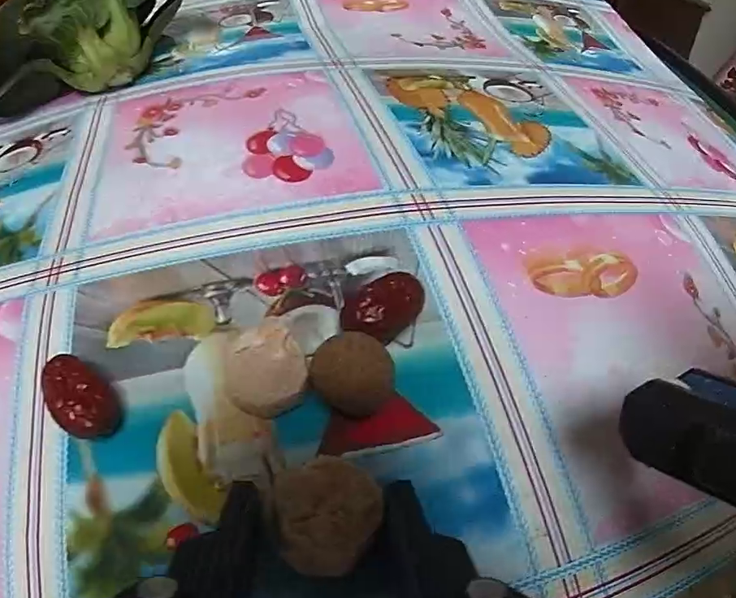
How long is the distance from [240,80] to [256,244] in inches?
5.64

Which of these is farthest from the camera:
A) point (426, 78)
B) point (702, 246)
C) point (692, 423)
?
point (426, 78)

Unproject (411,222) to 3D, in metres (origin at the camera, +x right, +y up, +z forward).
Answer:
(0.017, 0.029, 0.189)

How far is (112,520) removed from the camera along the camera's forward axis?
0.111 m

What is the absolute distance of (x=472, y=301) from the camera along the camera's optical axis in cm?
16.7

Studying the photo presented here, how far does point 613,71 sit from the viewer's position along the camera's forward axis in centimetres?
34.1

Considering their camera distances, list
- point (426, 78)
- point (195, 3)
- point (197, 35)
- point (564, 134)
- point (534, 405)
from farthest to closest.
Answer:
point (195, 3) → point (197, 35) → point (426, 78) → point (564, 134) → point (534, 405)

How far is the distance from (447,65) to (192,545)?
30.5cm

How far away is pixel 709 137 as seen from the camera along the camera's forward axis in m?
0.298

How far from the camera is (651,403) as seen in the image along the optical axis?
0.095 m

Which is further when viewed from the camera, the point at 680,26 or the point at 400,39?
the point at 680,26

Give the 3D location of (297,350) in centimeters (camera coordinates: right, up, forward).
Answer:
(-1.9, -1.4, 13.4)

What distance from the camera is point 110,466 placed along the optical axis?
12.0 cm

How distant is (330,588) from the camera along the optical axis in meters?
0.106

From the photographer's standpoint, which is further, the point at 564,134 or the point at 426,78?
the point at 426,78

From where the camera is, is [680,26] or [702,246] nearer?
[702,246]

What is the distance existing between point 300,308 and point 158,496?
0.239 ft

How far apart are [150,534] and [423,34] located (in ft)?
1.163

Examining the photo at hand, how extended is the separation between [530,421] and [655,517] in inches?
2.02

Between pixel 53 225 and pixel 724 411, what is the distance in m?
0.235

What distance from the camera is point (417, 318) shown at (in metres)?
0.161

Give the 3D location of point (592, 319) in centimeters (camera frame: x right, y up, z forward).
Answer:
(8.1, -0.5, 16.8)

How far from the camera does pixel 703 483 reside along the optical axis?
8.0 centimetres
